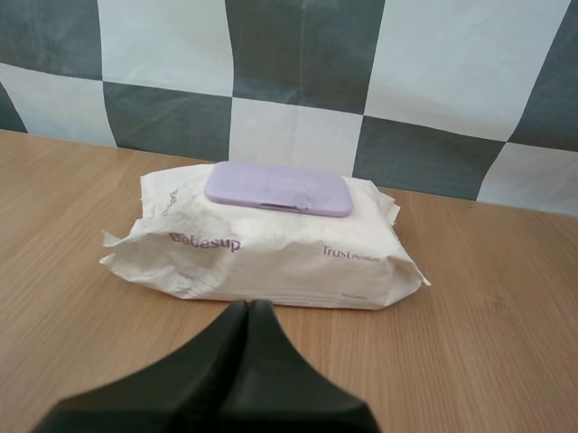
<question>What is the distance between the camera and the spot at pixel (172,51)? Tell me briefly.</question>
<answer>15.7 inches or so.</answer>
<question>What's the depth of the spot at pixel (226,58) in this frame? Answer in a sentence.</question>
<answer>The spot at pixel (226,58) sits about 15.5 inches away.</answer>
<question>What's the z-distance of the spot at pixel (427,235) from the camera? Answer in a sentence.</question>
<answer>It's about 14.4 inches away.</answer>
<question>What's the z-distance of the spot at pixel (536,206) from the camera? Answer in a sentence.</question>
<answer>The spot at pixel (536,206) sits about 16.7 inches away.</answer>
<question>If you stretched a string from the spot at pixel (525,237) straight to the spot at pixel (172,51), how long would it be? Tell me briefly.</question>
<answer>roughly 17.6 inches</answer>
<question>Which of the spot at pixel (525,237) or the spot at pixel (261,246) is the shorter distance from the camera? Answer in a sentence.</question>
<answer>The spot at pixel (261,246) sits closer.</answer>
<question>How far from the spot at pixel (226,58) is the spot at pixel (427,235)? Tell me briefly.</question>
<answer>Estimated: 11.6 inches.</answer>
